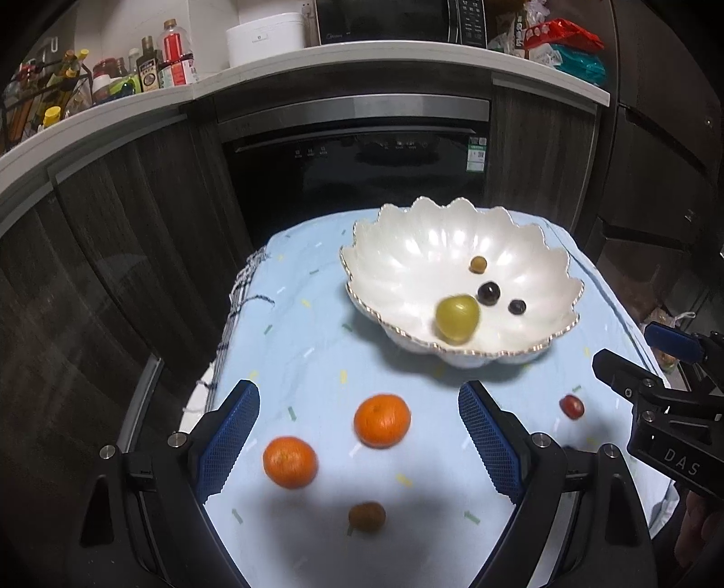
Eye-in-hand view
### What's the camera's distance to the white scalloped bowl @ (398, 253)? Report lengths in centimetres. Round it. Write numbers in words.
thirty-seven centimetres

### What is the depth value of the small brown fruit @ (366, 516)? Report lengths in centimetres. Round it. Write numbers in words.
sixteen centimetres

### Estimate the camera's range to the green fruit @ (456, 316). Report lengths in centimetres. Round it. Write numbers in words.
twenty-four centimetres

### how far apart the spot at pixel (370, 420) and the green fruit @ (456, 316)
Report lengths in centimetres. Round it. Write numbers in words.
twelve centimetres

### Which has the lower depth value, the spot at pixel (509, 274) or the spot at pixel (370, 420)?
the spot at pixel (370, 420)

